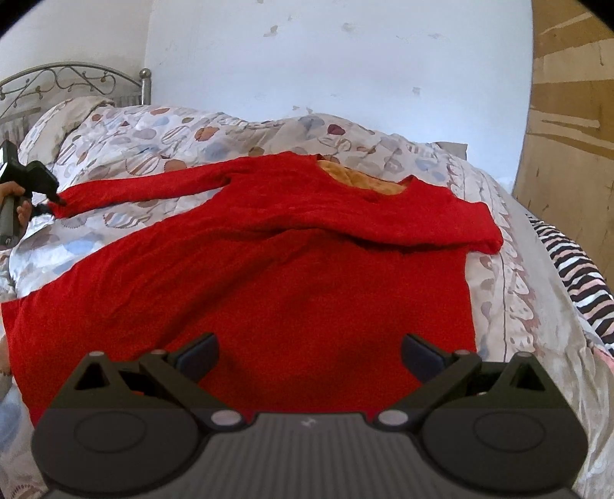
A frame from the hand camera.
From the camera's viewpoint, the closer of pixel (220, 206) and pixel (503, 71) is pixel (220, 206).
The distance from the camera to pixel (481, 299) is 9.7 inches.
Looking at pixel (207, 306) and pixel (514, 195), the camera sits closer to pixel (207, 306).
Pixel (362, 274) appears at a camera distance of 9.9 inches.
